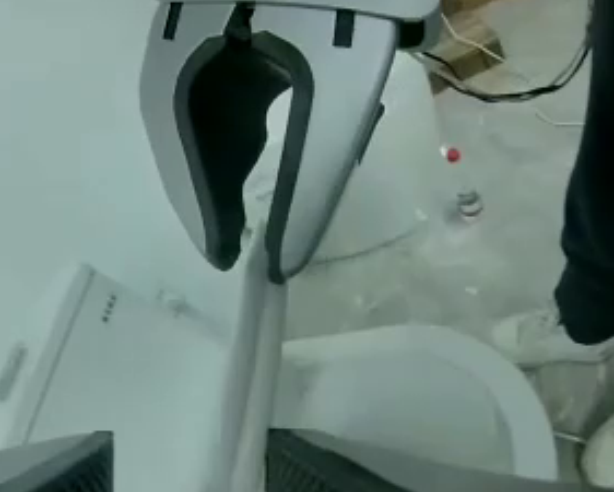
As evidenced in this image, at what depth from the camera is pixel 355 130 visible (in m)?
0.11

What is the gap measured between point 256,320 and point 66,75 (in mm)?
884

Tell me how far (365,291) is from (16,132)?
97.2cm

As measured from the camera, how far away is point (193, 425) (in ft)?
1.39

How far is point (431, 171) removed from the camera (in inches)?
35.96

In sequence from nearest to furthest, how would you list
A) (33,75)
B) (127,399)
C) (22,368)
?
(22,368), (127,399), (33,75)

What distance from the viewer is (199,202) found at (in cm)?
13.2

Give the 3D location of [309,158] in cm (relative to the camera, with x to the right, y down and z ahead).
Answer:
(0.1, -2.9, 11.3)

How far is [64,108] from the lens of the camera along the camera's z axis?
60.5 cm

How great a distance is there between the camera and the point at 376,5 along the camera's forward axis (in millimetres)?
91

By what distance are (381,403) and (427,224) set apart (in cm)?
72.2

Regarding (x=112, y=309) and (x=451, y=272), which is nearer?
(x=112, y=309)

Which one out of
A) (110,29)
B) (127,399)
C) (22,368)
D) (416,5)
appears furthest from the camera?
(110,29)

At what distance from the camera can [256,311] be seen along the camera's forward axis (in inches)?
5.07

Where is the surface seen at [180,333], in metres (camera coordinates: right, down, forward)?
(-0.184, 0.132, 0.456)

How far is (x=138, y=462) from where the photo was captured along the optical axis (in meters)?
0.33

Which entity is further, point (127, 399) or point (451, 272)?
point (451, 272)

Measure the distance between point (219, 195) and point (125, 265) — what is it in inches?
23.88

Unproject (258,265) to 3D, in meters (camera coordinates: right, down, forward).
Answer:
(-0.019, 0.008, 0.137)

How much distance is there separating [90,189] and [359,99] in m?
0.70

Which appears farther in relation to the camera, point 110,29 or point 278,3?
point 110,29

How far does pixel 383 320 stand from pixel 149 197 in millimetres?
684

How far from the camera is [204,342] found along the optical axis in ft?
1.60
